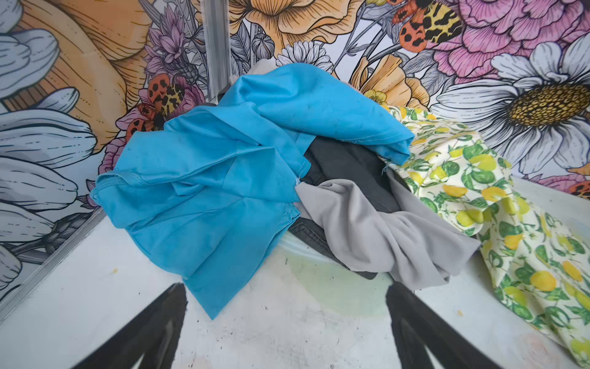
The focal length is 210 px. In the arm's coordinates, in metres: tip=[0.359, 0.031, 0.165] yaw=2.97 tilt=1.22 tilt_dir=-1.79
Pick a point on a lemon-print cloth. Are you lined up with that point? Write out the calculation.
Lemon-print cloth: pixel (478, 197)
Where the gripper would land if lowered straight down: (263, 345)
Offset right in the picture ≈ 0.223 m
Offset up in the picture ≈ 0.113 m
Picture right, in the arm's axes = (cos(yaw), sin(yaw)) = (cos(2.97), sin(2.97)) = (-0.985, 0.171)
Picture up, in the arm's axes = (-sin(yaw), cos(yaw)) = (-0.171, -0.985)
Move = offset right · picture right + offset up · picture up = 0.223 · (-0.985, 0.171) + 0.113 · (-0.171, -0.985) = (-0.239, -0.073) m
New position = tip + move = (0.359, 0.031) + (-0.239, -0.073) = (0.120, -0.042) m
Length of the move = √((-0.239)² + (-0.073)²) = 0.250 m
Lined up (within 0.02 m)? 0.250 ≥ 0.02, so no
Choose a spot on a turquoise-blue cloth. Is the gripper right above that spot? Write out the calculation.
Turquoise-blue cloth: pixel (223, 178)
Where the gripper would land if lowered straight down: (263, 345)
Offset right in the picture ≈ -0.067 m
Offset up in the picture ≈ 0.157 m
Picture right, in the arm's axes = (cos(yaw), sin(yaw)) = (cos(2.97), sin(2.97)) = (-0.985, 0.171)
Picture up, in the arm's axes = (-sin(yaw), cos(yaw)) = (-0.171, -0.985)
Move = offset right · picture right + offset up · picture up = -0.067 · (-0.985, 0.171) + 0.157 · (-0.171, -0.985) = (0.039, -0.166) m
New position = tip + move = (0.359, 0.031) + (0.039, -0.166) = (0.398, -0.135) m
Length of the move = √(0.039² + (-0.166)²) = 0.171 m
Lined up (within 0.02 m)? 0.171 ≥ 0.02, so no
